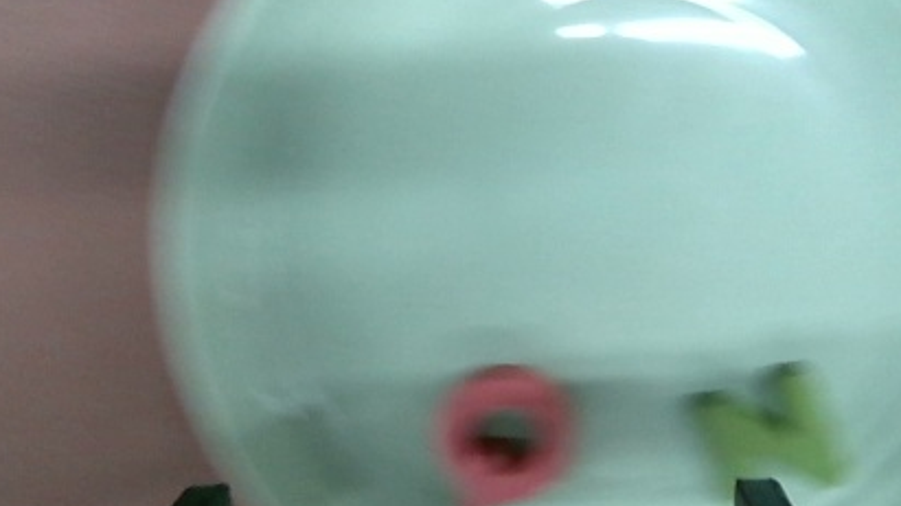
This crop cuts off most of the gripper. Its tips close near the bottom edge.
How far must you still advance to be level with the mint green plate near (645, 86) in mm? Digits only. 36
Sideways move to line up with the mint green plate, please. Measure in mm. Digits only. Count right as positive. +35
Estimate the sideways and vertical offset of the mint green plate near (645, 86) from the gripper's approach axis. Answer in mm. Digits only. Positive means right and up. +35, +79
